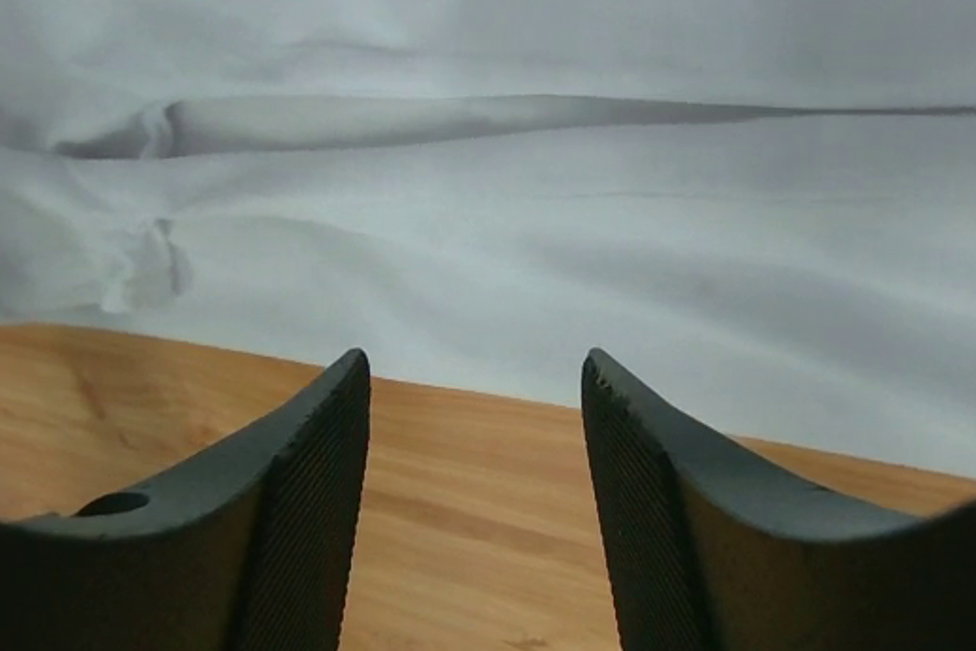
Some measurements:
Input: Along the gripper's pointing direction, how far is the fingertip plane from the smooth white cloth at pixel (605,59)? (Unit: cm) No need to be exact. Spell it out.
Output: Eleven centimetres
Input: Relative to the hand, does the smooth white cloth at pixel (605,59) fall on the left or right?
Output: Right
